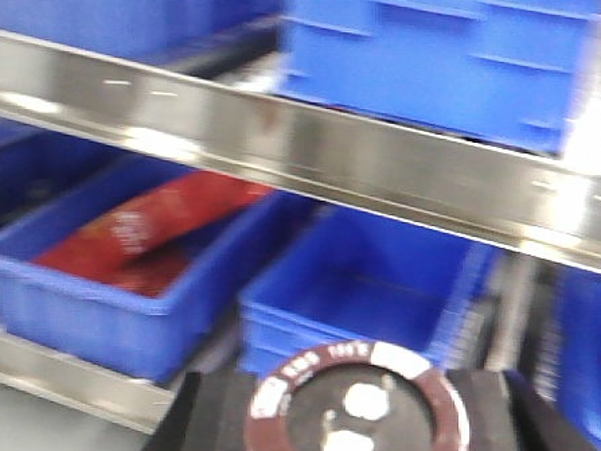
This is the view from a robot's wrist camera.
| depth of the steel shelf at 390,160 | 64.8 centimeters |
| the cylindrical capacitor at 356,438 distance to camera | 9.1 centimeters |
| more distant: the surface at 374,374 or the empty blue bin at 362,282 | The empty blue bin at 362,282 |
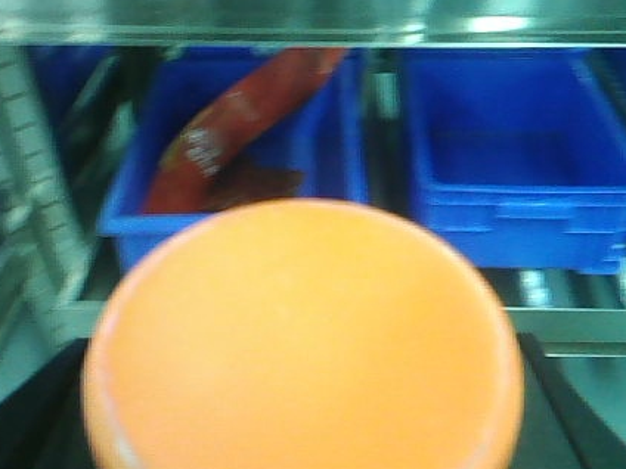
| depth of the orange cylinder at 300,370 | 8.1 centimeters |
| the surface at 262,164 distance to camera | 116.9 centimeters |
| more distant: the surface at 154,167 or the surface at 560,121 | The surface at 560,121 |
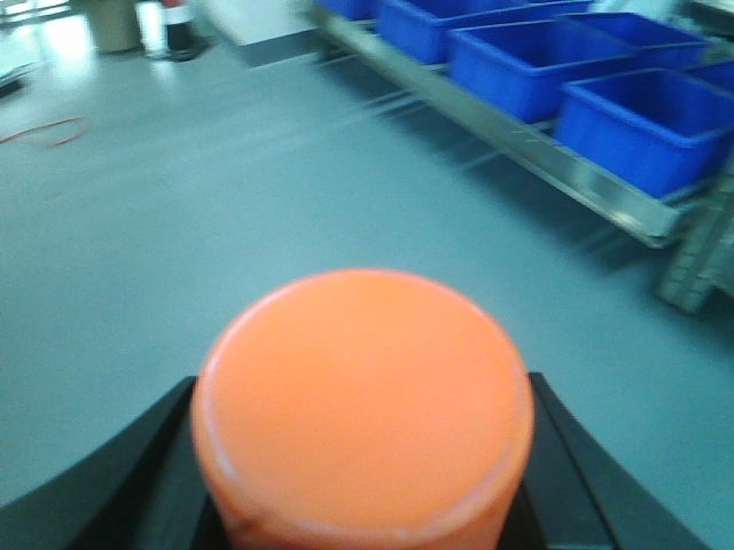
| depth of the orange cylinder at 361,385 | 8.5 centimeters |
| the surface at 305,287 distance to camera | 10.2 centimeters |
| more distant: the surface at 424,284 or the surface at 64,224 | The surface at 64,224 |
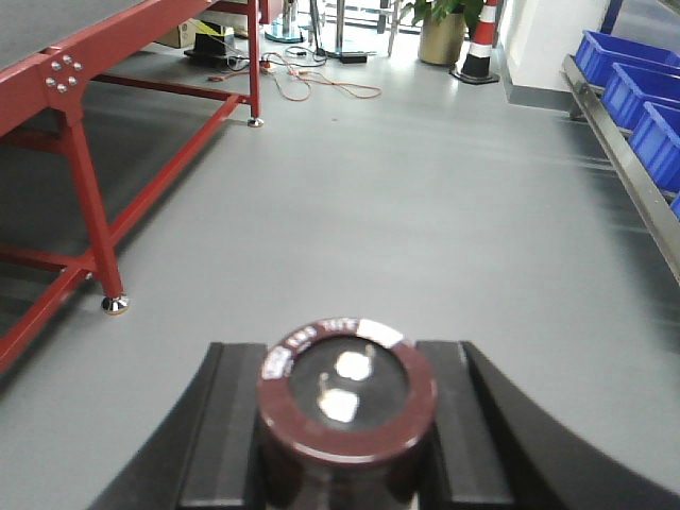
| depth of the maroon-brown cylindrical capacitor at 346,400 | 9.3 centimeters |
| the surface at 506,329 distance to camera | 166.0 centimeters |
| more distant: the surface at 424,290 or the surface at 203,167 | The surface at 203,167 |
